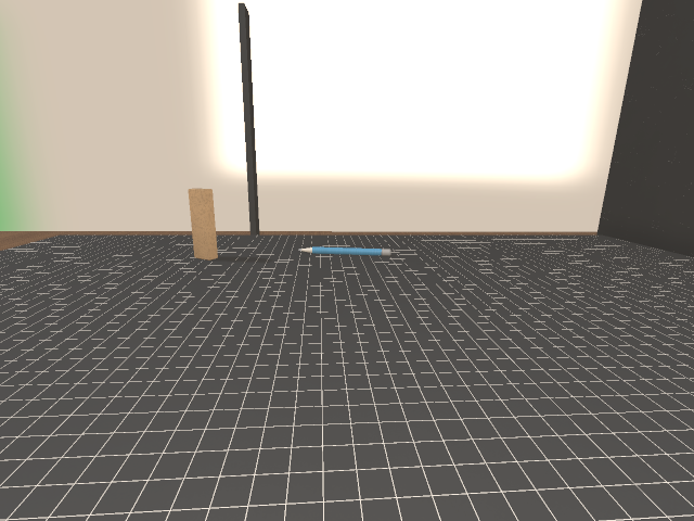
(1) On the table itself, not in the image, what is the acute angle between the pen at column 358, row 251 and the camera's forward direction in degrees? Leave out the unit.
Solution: 86
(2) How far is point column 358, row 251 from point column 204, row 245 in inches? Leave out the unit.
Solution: 7.2
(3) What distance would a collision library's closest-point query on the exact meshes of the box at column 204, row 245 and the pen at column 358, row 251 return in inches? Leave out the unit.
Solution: 3.8
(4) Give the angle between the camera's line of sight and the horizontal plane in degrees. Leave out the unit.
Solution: 15
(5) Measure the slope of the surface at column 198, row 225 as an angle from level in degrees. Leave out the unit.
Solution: 90
